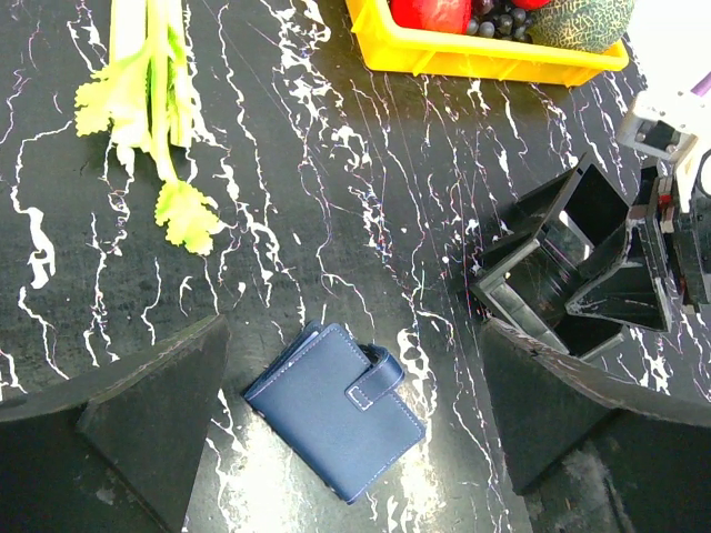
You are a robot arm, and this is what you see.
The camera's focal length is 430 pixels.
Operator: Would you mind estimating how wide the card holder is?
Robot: Roughly 4.3 inches
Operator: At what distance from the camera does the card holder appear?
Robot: Roughly 11.5 inches
